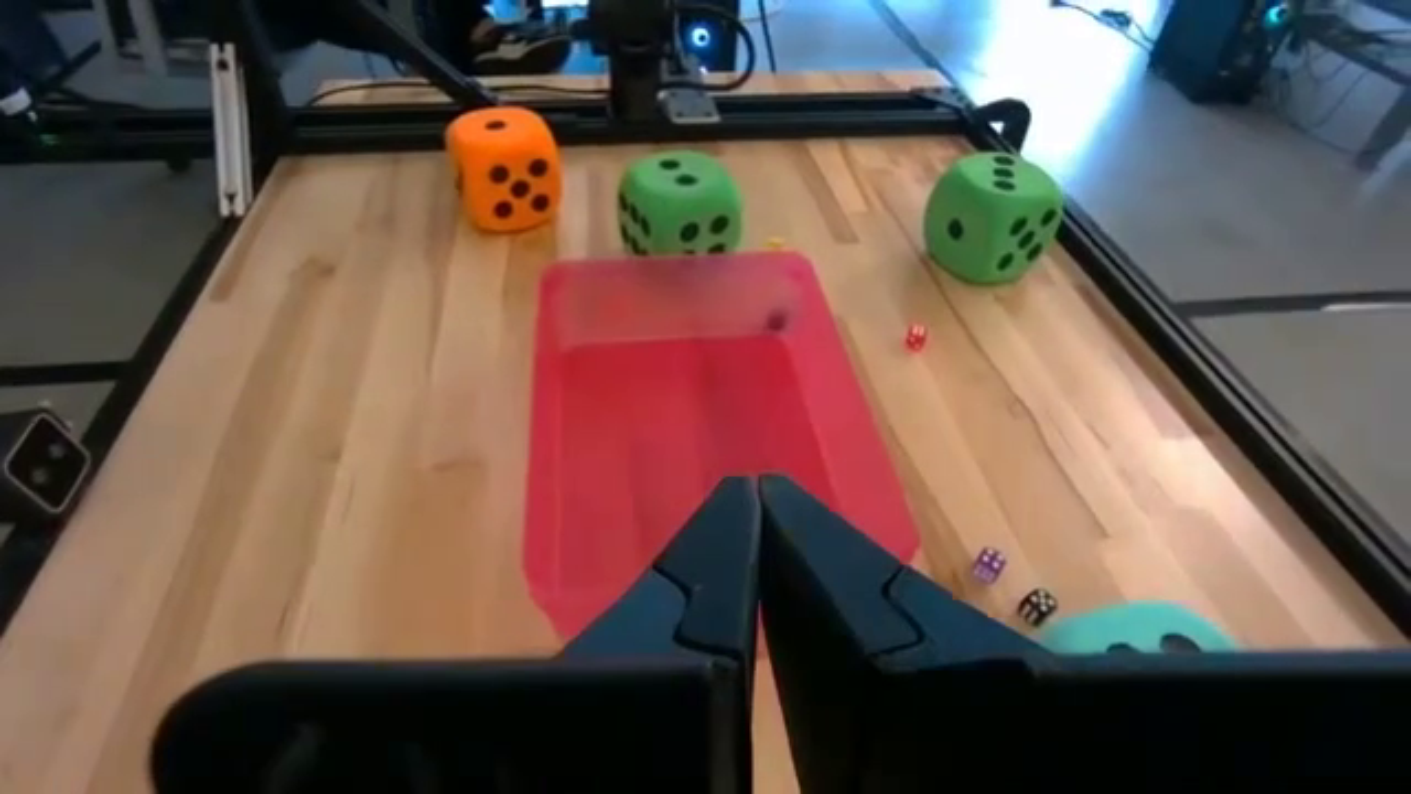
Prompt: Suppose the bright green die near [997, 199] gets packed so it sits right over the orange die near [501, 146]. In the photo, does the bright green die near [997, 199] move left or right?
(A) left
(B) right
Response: (A) left

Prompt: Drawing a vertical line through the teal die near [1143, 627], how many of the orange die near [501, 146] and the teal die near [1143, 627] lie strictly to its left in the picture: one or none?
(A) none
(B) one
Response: (B) one

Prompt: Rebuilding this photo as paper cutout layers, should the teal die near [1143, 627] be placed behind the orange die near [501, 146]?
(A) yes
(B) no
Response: (B) no

